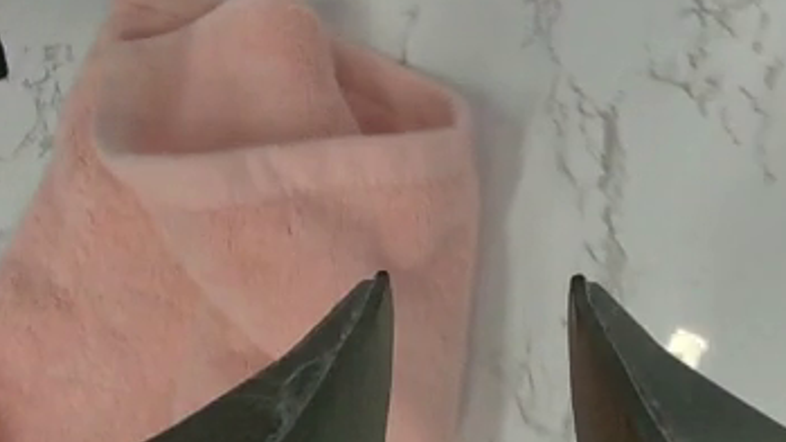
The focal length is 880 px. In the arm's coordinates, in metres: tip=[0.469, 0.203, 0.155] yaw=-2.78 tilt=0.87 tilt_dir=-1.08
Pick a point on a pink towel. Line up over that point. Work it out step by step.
Pink towel: at (251, 163)
Going straight down, the gripper lands at: (549, 243)
Gap right in the image ≈ -0.080 m
Gap up in the image ≈ 0.026 m
Image right, in the arm's axes = (cos(yaw), sin(yaw)) = (cos(-2.78), sin(-2.78)) = (-0.935, -0.354)
Image up, in the arm's axes = (-sin(yaw), cos(yaw)) = (0.354, -0.935)
Move = gap right × image right + gap up × image up = -0.080 × (-0.935, -0.354) + 0.026 × (0.354, -0.935) = (0.084, 0.004) m
New position = tip + move = (0.469, 0.203) + (0.084, 0.004) = (0.553, 0.207) m
Length of the move = √(0.084² + 0.004²) = 0.084 m
Lined up before the move (within 0.02 m)? 0.084 ≥ 0.02, so no
